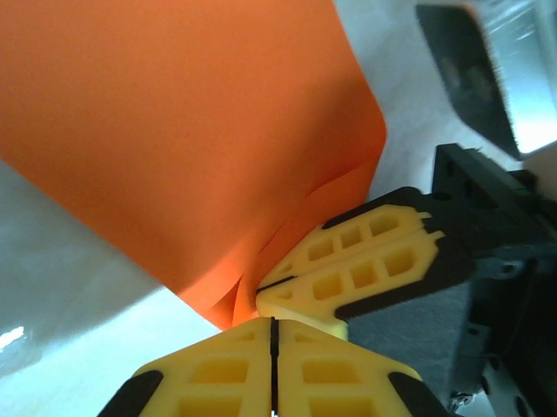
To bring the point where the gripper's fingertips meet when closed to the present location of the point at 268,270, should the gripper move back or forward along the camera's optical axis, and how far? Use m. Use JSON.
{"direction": "forward", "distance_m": 0.034}

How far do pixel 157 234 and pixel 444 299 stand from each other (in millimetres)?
79

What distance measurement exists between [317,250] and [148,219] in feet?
0.206

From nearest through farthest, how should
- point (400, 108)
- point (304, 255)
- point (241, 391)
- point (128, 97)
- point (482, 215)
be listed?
point (241, 391) < point (128, 97) < point (482, 215) < point (304, 255) < point (400, 108)

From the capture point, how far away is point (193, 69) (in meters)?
0.089

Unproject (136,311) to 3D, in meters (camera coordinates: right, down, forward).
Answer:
(-0.040, 0.029, 0.099)

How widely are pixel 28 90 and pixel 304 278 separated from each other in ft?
0.294

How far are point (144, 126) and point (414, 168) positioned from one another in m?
0.138

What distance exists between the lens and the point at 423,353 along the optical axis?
0.320 ft

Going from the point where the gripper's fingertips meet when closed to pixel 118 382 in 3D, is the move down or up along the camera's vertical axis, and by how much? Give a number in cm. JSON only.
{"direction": "down", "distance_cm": 1.8}

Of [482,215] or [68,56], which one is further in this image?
[482,215]

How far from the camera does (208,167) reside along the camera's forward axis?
10.0 centimetres

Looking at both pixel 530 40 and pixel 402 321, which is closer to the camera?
pixel 530 40

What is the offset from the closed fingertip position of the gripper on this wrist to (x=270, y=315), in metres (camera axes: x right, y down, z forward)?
(-0.002, 0.002, 0.024)

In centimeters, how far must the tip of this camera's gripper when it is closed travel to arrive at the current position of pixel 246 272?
3.2

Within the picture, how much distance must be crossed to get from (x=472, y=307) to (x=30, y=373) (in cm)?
12.3

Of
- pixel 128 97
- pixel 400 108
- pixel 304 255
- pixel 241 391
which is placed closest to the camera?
pixel 241 391

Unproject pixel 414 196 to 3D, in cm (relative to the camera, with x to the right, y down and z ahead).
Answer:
(5.1, -0.5, 12.3)

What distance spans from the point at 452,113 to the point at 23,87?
0.189m

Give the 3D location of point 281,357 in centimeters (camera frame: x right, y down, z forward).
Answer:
(0.2, 3.0, 6.9)

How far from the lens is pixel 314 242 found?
12.9cm

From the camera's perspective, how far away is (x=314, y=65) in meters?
0.114

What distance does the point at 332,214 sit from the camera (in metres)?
0.138

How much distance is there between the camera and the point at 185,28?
0.277 ft

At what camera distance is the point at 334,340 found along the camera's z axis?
0.251 feet

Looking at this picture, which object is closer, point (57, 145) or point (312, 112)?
point (57, 145)

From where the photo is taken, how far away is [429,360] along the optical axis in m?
0.099
